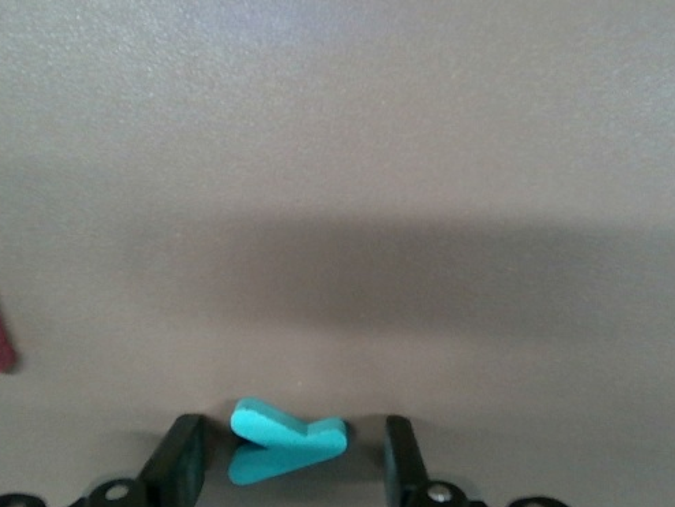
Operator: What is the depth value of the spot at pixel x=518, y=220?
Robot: 14.3 centimetres
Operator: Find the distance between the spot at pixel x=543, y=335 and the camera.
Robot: 15.0 centimetres
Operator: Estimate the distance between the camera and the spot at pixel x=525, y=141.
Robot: 13.9 centimetres
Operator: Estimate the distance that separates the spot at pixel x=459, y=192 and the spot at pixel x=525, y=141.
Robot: 2.1 centimetres
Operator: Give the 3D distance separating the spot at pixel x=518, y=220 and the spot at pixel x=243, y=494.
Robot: 11.2 centimetres
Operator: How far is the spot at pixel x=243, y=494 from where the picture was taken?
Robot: 15.7 centimetres
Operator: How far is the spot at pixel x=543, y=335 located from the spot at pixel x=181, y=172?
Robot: 10.9 centimetres
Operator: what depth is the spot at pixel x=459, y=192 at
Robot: 14.1 centimetres
